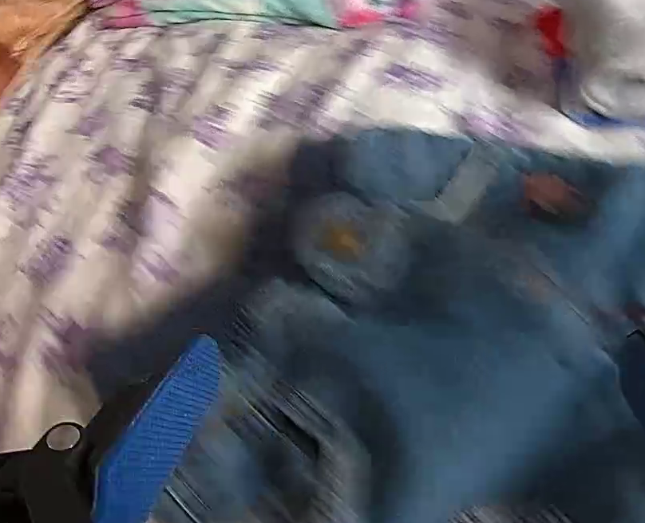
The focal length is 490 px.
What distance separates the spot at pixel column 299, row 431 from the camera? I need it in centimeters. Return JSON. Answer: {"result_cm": 17}
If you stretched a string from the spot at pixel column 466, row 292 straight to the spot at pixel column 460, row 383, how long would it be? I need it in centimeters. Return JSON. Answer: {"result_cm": 4}
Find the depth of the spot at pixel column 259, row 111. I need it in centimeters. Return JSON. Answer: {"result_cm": 37}
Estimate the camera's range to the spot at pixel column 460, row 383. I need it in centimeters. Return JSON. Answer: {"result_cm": 18}
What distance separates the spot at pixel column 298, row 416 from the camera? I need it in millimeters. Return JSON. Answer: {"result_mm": 174}
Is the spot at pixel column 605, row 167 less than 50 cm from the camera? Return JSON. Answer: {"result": true}
